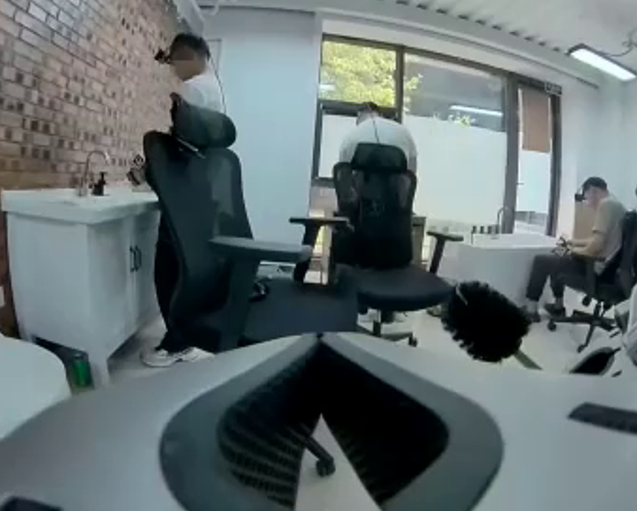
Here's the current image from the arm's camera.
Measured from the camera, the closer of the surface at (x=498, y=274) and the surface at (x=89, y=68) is the surface at (x=89, y=68).
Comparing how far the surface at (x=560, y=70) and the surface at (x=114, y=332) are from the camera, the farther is the surface at (x=560, y=70).
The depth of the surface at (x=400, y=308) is 1.22 m.
